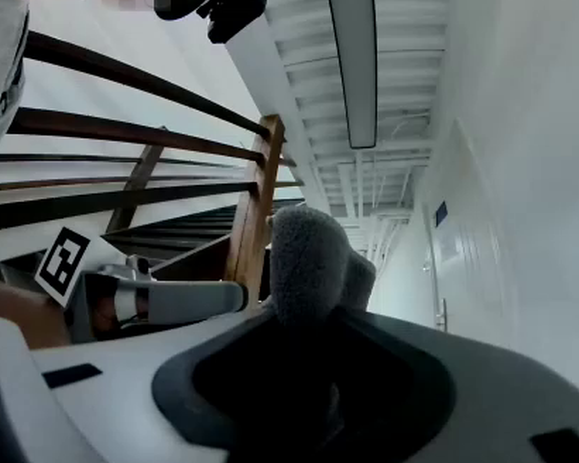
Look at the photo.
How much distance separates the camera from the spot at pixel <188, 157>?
Roughly 243.9 centimeters
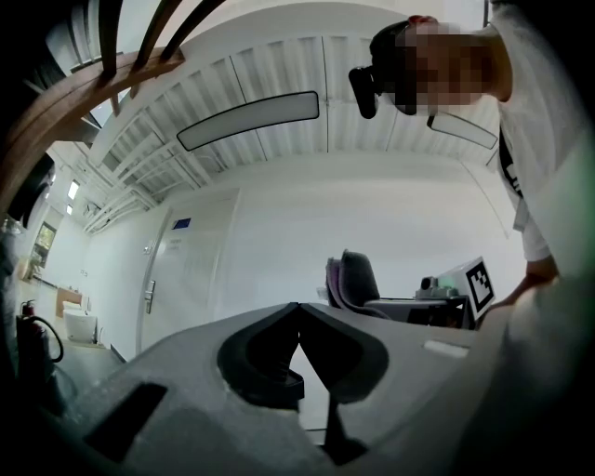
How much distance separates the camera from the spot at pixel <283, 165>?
Roughly 145.2 centimeters
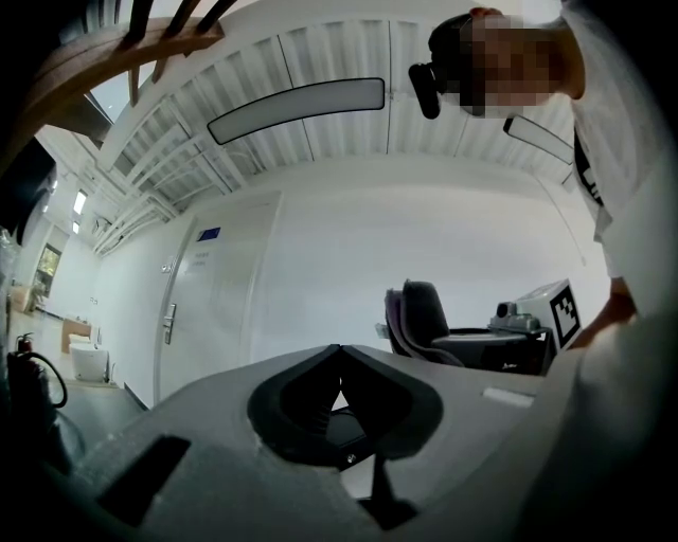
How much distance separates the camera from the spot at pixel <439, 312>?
Roughly 13.9 centimeters
